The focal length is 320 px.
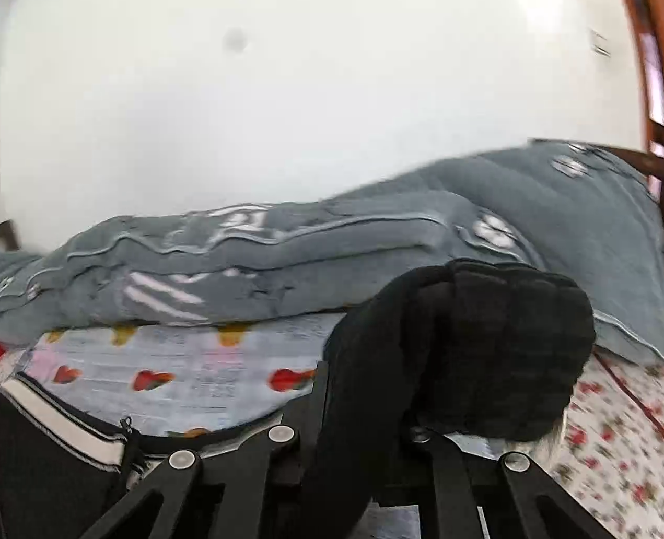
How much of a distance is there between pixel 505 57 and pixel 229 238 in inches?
32.83

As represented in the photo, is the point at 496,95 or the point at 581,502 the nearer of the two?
the point at 581,502

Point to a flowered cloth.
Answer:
(657,456)

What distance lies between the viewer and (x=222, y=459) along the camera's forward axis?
0.221 ft

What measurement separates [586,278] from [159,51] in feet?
3.47

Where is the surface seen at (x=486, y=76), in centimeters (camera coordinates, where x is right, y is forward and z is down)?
(39.2, 66.5, -51.5)

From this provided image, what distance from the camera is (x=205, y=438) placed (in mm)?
292

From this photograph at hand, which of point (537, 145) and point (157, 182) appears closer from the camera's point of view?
point (537, 145)

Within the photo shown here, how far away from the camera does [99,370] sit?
0.47m

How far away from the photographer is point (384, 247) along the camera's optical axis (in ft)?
1.52

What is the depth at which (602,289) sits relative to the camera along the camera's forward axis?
1.057ft

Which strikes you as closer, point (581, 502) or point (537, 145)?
point (581, 502)

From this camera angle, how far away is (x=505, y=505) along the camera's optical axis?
0.166 feet

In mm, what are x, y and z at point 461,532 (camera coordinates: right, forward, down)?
(24, 43, 50)

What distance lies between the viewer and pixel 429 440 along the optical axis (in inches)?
2.98

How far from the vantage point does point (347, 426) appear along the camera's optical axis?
0.243ft

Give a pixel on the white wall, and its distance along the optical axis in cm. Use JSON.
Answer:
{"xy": [291, 64], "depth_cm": 66.7}

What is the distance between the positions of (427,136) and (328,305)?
501 mm

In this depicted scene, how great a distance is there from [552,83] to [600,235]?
63.1cm
